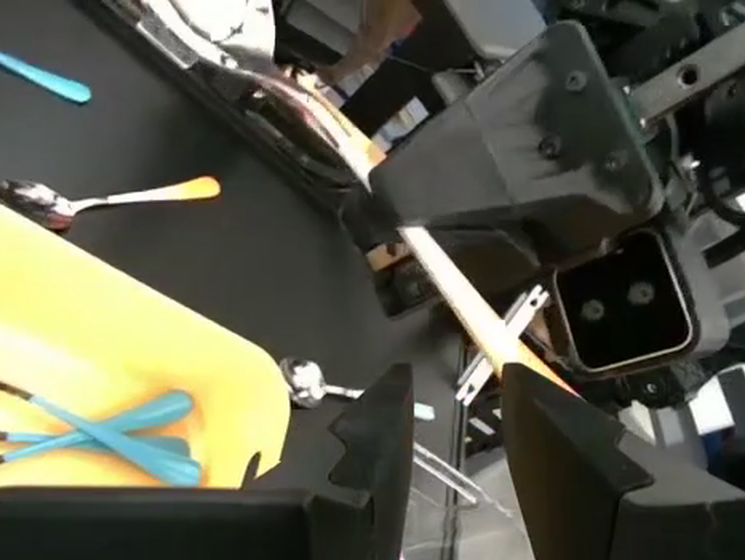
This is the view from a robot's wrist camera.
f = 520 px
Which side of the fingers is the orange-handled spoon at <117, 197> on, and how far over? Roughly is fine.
left 22 cm

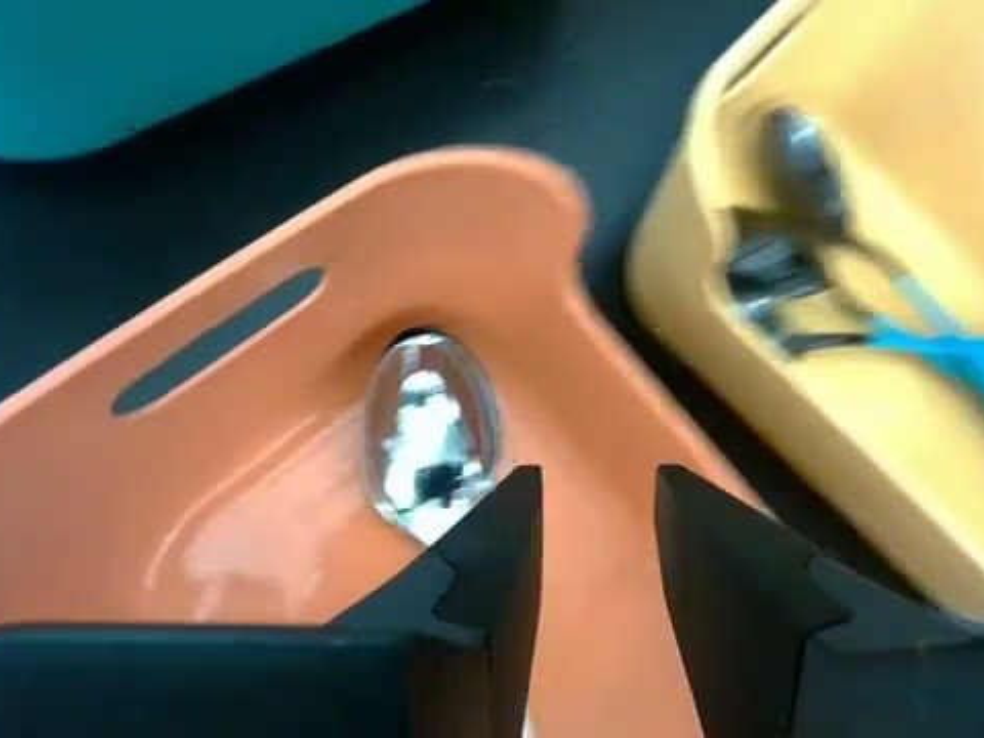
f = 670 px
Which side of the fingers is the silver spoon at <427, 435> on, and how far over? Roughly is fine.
left 4 cm

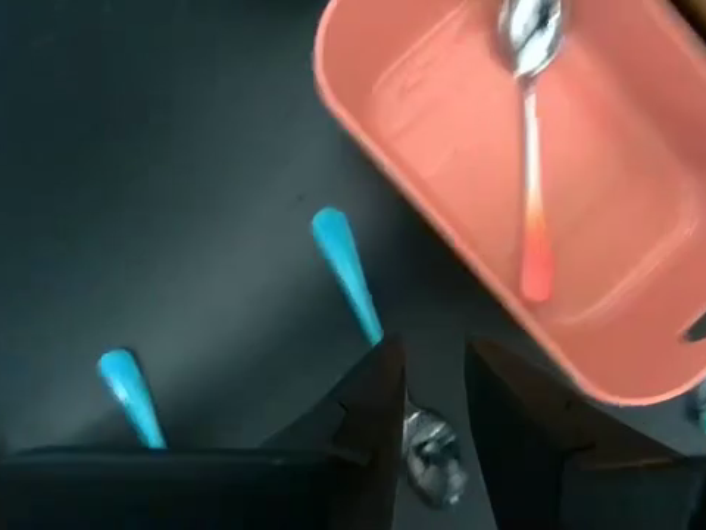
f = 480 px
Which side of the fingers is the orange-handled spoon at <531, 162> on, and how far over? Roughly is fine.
right 7 cm

